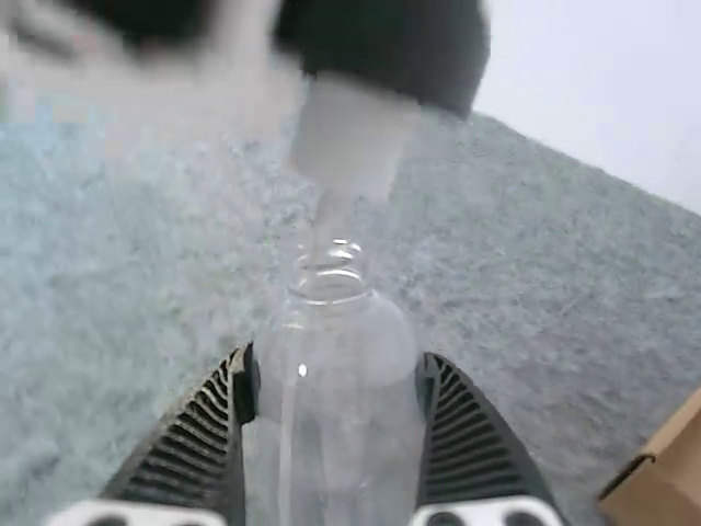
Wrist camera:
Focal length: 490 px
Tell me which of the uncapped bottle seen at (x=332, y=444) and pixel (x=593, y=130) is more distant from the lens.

pixel (x=593, y=130)

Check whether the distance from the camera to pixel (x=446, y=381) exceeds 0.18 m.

no

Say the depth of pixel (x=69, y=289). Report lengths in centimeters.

around 29.0 cm

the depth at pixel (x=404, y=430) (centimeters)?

around 12.9 cm

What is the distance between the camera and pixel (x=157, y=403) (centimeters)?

around 24.7 cm

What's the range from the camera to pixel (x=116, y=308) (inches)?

around 11.2 in

